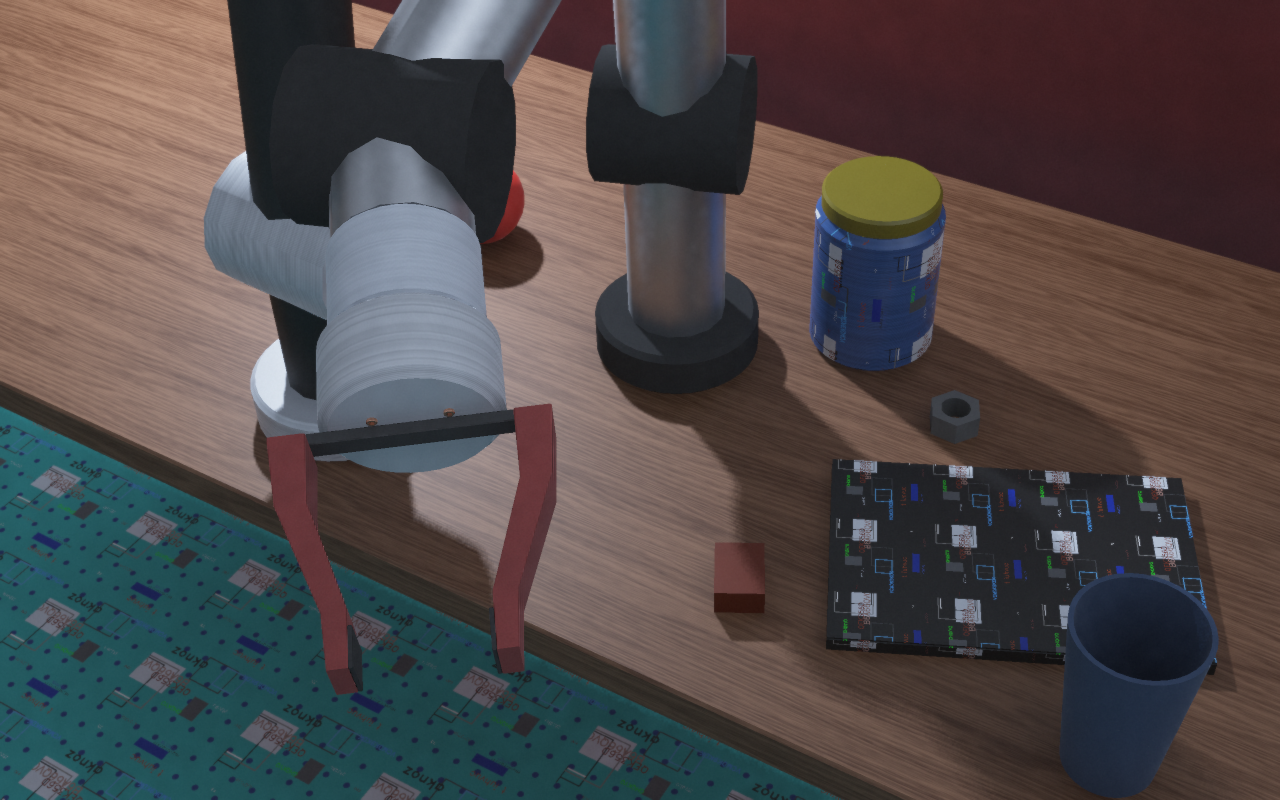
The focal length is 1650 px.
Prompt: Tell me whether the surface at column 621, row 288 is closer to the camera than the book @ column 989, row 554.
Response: no

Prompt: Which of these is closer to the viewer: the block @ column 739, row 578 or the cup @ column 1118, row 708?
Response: cup

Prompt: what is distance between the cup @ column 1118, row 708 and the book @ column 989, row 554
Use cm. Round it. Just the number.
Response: 20

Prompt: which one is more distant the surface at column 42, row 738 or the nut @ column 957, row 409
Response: surface at column 42, row 738

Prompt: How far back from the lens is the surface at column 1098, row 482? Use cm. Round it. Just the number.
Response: 108

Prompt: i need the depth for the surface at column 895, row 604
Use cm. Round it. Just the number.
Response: 101

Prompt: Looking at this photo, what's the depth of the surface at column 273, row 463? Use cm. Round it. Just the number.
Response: 71

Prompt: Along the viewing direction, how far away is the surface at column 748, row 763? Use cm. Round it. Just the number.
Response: 202

